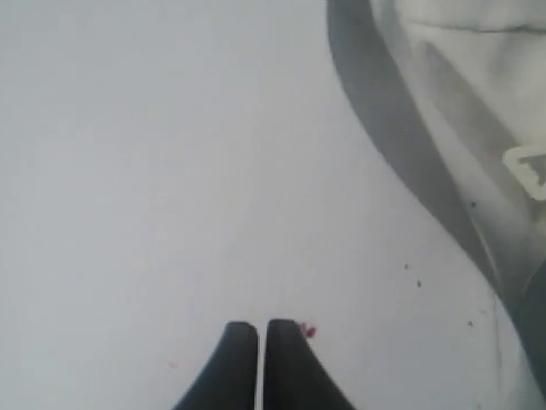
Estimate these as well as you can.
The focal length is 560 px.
Estimate the real-world distance between point (529, 190) and point (33, 220). Give it in cm. Format: JSON
Answer: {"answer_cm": 23.3}
Which one is closer to the lens, point (529, 190) or point (33, 220), in this image? Format: JSON
Answer: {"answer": "point (529, 190)"}
Distance of point (254, 223) from the lens in cm? Format: JSON
Answer: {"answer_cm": 29.1}
